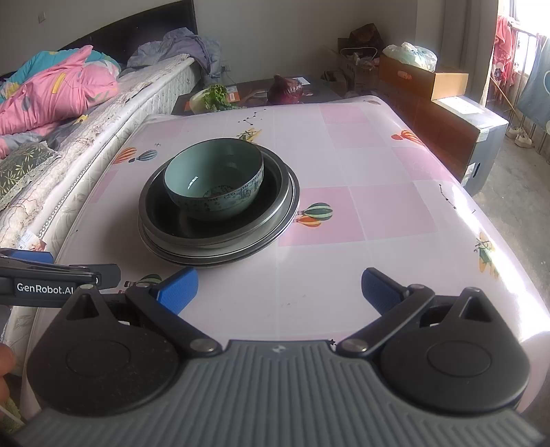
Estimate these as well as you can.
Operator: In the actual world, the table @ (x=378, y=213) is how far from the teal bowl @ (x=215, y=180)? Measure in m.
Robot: My estimate is 0.209 meters.
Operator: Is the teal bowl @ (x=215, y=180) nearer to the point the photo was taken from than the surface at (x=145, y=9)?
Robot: Yep.
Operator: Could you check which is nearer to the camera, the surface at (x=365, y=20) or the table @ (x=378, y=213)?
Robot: The table @ (x=378, y=213), it seems.
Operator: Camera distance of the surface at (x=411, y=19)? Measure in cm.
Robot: 101.8 centimeters from the camera.
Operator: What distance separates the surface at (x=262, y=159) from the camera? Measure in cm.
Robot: It's about 27.4 centimeters away.
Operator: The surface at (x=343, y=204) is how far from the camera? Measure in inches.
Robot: Estimated at 12.5 inches.
